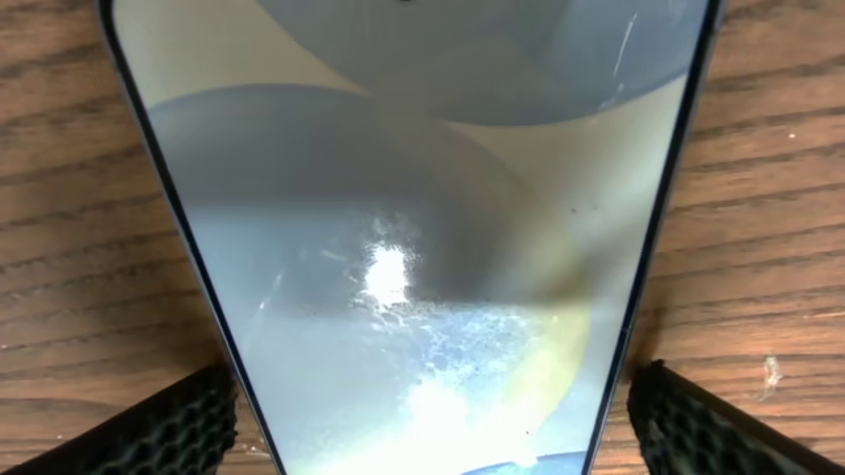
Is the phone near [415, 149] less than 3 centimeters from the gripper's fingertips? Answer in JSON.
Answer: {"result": false}
